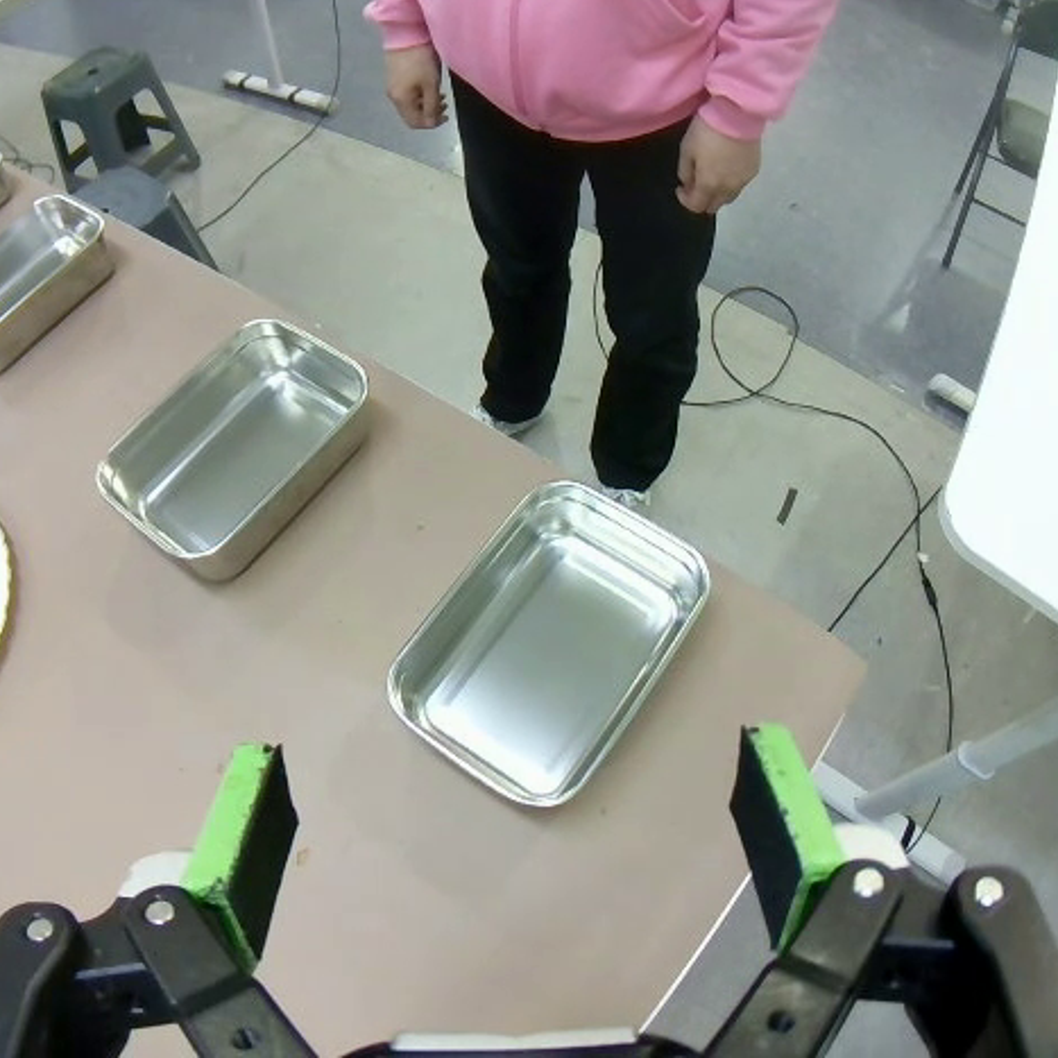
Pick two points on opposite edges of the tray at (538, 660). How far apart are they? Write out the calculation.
Actual span ≈ 13.0 cm
Opposite edges: (463, 576), (640, 703)
Apparent span = √((640 - 463)² + (703 - 576)²) = 218 px
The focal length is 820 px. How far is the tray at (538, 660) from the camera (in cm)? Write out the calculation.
Distance from the camera = focal length × actual span / apparent span = 820 × 13.0 / 218 = 48.9 cm
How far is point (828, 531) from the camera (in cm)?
154.6
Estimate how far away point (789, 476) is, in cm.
160.7
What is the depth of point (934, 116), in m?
2.301
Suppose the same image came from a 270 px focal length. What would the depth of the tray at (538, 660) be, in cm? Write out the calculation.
Distance from the camera = focal length × actual span / apparent span = 270 × 13.0 / 218 = 16.1 cm
